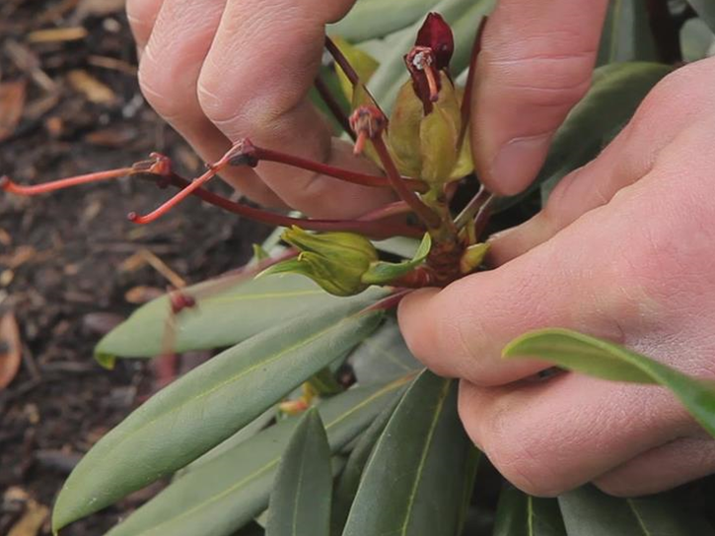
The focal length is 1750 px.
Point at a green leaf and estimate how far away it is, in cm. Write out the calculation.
Location: (210, 404)
Edges: (53, 510), (379, 295)
Size in pixels = √((379 - 53)² + (510 - 295)²) = 391 px
Actual size ≈ 7.2 cm
Depth = focal length × actual size / size in pixels = 1750 × 7.2 / 391 = 32.2 cm
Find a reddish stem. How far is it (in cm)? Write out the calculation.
Location: (279, 219)
Edges: (135, 173), (419, 236)
Size in pixels = √((419 - 135)² + (236 - 173)²) = 291 px
Actual size ≈ 4.9 cm
Depth = focal length × actual size / size in pixels = 1750 × 4.9 / 291 = 29.5 cm
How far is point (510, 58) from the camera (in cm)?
28.9
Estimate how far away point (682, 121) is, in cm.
28.1
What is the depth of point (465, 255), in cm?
31.9
